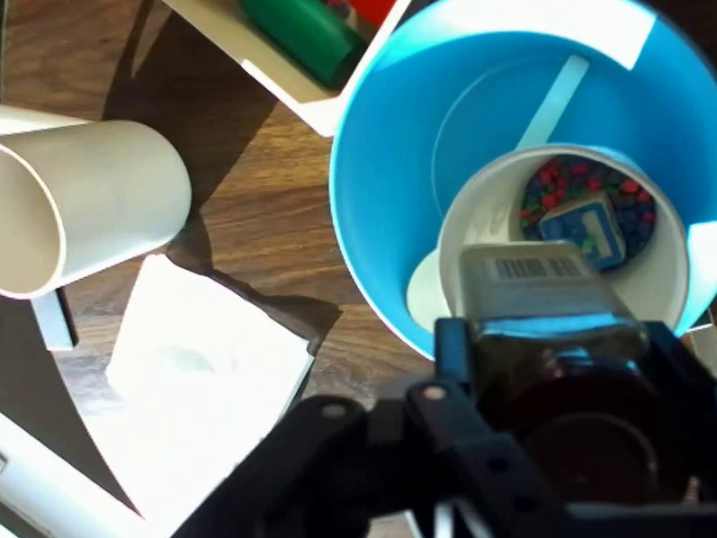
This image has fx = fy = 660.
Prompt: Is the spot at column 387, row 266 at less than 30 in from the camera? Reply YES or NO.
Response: YES

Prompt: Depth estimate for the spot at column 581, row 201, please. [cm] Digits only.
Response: 30.0

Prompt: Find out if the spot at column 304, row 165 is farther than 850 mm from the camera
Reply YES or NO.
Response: NO

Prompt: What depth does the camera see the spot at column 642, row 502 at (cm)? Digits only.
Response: 12.3

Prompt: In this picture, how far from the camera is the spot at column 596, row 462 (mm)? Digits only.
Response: 123

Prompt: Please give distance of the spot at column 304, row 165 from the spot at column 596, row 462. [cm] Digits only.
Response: 28.9

